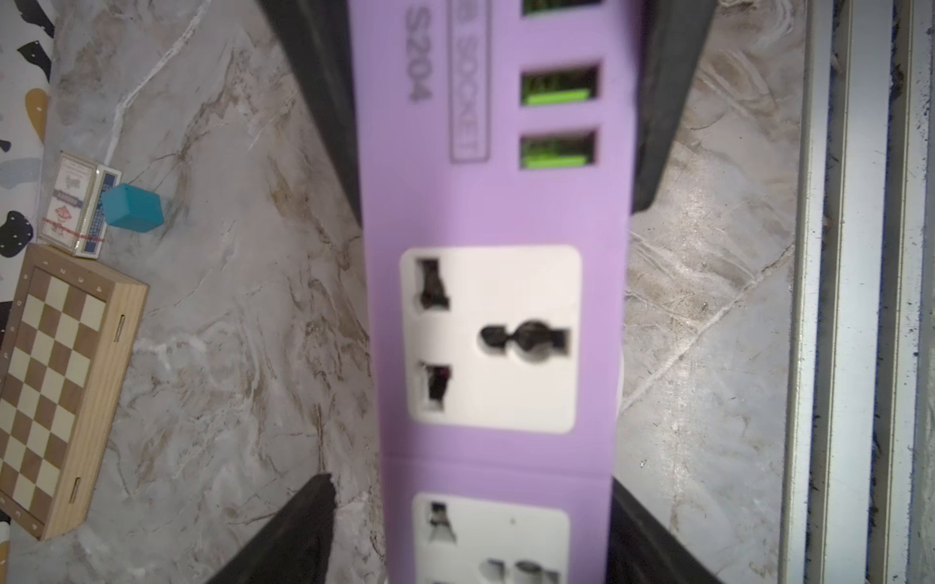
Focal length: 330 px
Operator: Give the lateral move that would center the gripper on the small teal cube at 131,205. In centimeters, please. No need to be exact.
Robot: 30 left
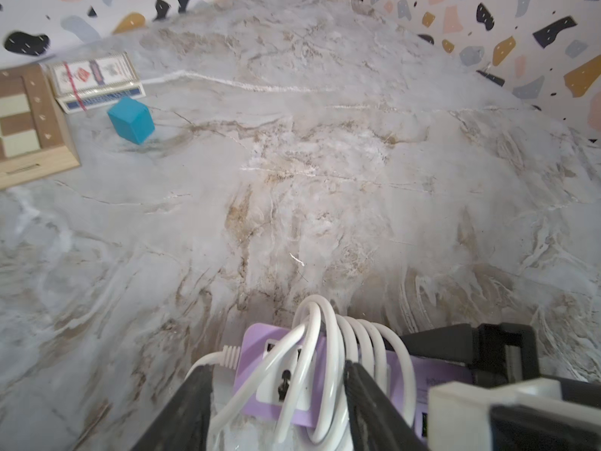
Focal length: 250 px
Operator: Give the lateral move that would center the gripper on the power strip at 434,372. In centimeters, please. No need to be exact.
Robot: 9 right
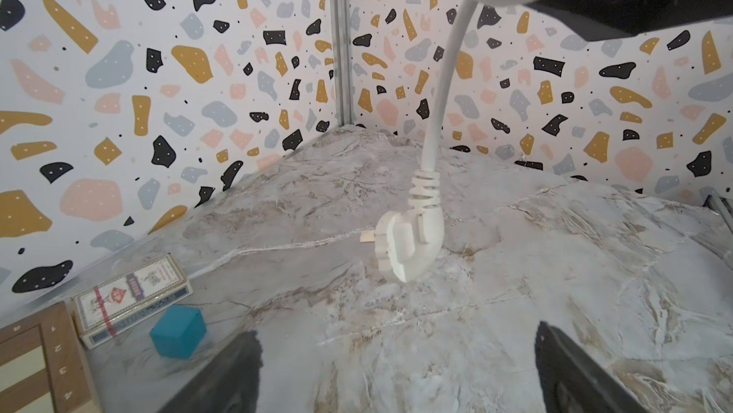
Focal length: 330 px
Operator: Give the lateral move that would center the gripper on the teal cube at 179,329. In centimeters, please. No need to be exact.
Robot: 19 left
